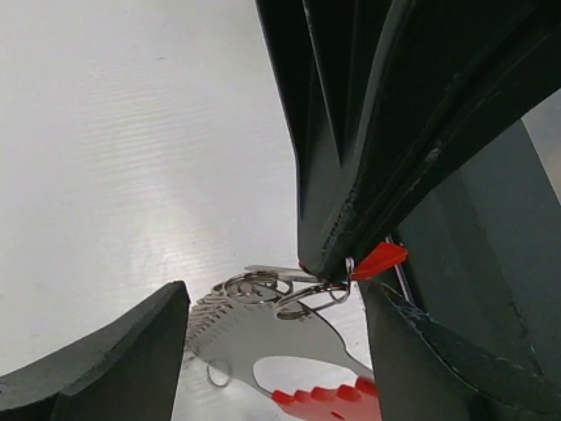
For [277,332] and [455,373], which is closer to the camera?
[455,373]

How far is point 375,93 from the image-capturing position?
0.088 meters

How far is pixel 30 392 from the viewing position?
2.83 inches

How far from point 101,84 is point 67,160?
0.200 ft

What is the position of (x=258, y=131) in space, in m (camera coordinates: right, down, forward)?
(-0.015, -0.054, 0.361)

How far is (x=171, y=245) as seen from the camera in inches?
12.55

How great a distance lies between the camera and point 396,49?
3.13 inches

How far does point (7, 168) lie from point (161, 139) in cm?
9.7

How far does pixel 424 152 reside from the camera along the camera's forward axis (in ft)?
0.333

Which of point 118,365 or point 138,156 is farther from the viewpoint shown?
point 138,156

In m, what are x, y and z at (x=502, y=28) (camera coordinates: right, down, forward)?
(0.033, -0.027, 0.078)

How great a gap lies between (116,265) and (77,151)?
0.266ft

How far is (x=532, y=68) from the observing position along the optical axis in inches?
3.40

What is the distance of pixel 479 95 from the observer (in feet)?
0.298

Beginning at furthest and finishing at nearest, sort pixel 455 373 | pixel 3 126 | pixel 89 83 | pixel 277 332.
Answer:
pixel 89 83 > pixel 3 126 > pixel 277 332 > pixel 455 373

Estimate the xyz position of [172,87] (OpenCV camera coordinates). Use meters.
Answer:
(-0.075, -0.085, 0.362)

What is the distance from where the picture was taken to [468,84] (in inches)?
3.50

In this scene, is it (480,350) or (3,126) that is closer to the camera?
(480,350)

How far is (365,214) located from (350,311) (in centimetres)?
22.0

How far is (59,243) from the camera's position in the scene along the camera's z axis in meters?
0.308

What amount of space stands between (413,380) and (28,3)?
38.4 centimetres

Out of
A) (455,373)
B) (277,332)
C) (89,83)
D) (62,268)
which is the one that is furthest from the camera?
(89,83)

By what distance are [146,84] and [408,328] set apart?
30.2cm
